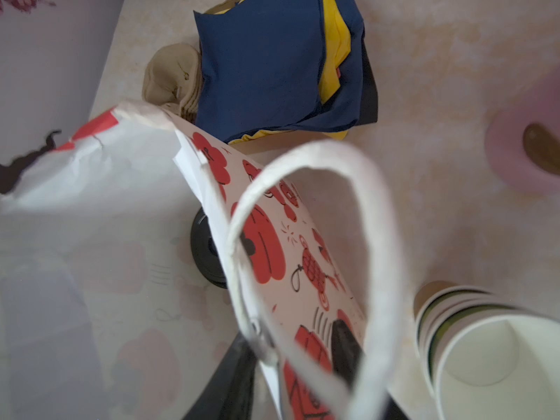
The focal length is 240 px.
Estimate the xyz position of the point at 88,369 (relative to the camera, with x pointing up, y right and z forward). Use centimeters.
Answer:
(-9.5, -12.2, 16.3)

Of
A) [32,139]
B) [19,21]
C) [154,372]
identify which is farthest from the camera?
[32,139]

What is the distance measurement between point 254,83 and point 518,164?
1.054ft

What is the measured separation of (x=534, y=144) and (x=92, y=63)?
0.804 m

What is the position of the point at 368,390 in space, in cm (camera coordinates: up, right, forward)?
(-4.4, 2.3, 6.2)

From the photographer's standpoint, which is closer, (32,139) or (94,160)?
(94,160)

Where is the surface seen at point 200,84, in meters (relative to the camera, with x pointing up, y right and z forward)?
(0.182, -0.121, 0.363)

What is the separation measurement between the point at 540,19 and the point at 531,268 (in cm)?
26.9

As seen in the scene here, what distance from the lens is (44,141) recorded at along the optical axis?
0.548 metres

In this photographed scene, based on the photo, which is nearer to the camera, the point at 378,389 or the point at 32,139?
the point at 378,389

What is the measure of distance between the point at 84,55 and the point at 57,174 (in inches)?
23.80

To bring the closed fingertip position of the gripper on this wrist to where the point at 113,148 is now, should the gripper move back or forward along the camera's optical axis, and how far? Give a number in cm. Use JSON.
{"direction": "forward", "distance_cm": 4.3}

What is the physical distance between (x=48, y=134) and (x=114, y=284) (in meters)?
0.565

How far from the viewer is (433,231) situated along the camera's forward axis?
27.9cm

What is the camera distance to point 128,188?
7.16 inches

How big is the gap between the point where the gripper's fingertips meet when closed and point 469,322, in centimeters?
10.8

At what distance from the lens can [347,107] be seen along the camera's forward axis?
24.6 centimetres

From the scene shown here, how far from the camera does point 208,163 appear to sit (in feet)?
0.341

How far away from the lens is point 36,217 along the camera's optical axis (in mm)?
158

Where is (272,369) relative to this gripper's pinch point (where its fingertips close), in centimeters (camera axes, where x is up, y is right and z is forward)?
(-0.4, -0.6, -1.5)

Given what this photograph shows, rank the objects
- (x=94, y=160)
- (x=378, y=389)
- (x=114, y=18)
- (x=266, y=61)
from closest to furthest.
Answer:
(x=378, y=389), (x=94, y=160), (x=266, y=61), (x=114, y=18)

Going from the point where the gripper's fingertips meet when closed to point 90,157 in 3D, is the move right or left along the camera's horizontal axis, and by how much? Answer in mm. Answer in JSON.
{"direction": "left", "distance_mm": 113}

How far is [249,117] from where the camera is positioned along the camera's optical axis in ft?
1.051

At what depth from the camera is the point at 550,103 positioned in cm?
16.3

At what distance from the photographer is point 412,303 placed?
282 millimetres

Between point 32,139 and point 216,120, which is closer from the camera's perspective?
point 216,120

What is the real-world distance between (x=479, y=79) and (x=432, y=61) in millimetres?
59
